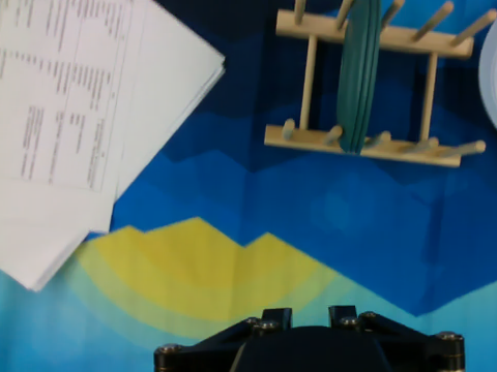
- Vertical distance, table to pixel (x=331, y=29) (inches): 0.7
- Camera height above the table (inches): 19.6
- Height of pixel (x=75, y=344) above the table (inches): 0.0
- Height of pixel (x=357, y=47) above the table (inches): 5.3
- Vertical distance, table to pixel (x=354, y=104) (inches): 5.1
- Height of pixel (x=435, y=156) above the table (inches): 0.8
